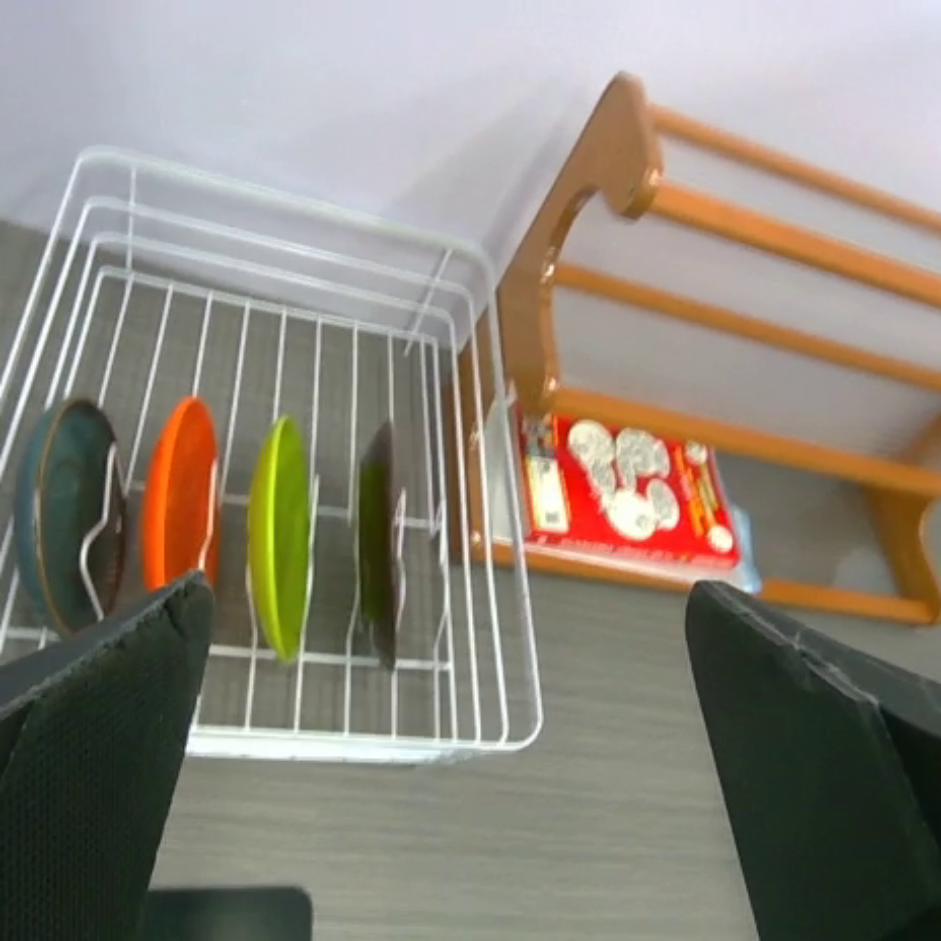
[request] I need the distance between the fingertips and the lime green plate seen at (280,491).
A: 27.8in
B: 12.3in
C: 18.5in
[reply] B: 12.3in
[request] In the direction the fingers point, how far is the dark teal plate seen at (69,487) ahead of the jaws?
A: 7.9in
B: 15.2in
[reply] A: 7.9in
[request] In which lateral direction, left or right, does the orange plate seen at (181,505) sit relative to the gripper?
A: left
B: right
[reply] A: left
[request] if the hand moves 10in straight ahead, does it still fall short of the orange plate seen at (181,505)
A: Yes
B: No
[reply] B: No
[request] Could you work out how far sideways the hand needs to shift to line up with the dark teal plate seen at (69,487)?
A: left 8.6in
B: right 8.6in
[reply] A: left 8.6in
